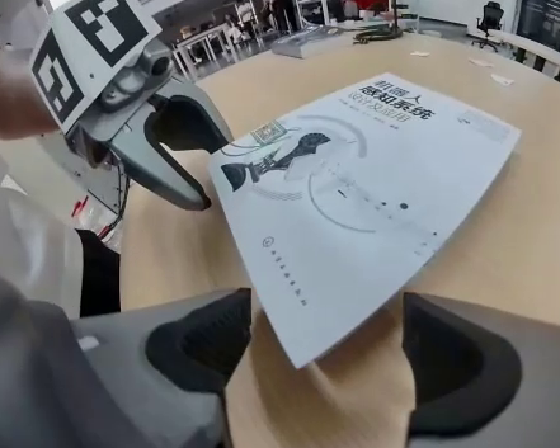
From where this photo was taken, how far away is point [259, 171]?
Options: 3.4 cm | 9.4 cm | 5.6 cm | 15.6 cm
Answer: 15.6 cm
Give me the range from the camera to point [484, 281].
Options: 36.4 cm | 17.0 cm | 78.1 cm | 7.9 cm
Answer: 7.9 cm
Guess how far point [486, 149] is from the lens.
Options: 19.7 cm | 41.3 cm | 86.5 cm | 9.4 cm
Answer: 9.4 cm
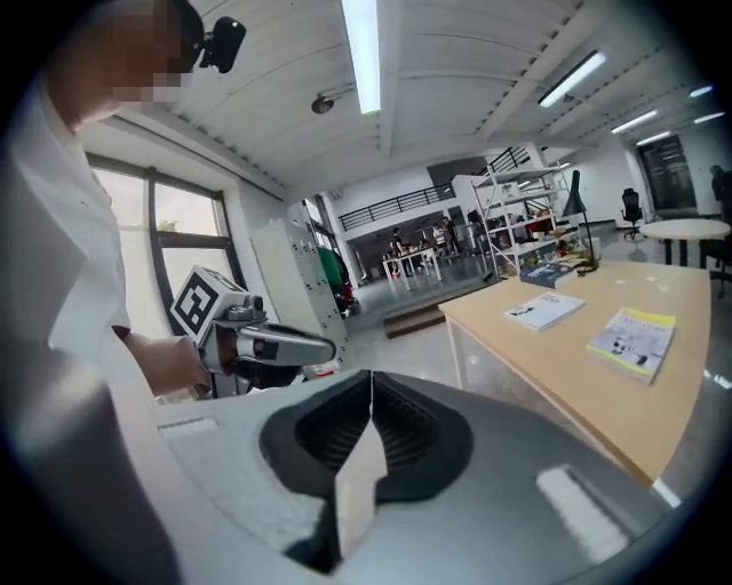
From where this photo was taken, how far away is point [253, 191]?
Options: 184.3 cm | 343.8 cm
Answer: 184.3 cm
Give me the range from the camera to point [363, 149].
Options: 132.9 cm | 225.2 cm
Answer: 225.2 cm
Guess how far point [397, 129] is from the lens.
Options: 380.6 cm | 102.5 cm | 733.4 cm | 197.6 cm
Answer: 197.6 cm
